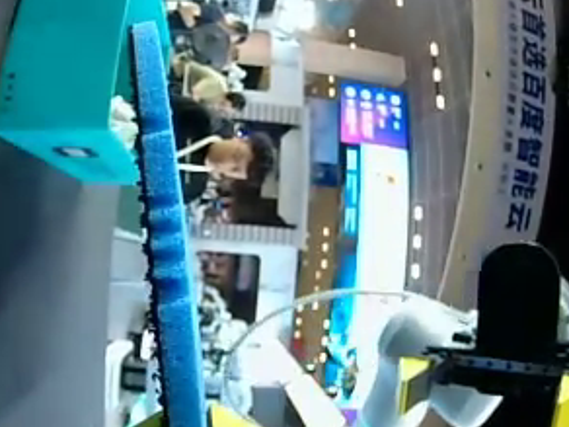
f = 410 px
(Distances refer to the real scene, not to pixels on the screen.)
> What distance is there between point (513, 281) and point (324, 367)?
about 6.54 m
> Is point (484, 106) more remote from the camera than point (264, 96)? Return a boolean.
false
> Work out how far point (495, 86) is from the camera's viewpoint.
about 5.46 m
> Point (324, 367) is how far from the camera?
about 6.32 m
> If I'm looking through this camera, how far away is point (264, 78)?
about 6.31 m
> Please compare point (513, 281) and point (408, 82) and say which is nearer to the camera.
point (513, 281)
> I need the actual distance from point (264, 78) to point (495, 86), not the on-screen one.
about 3.63 m
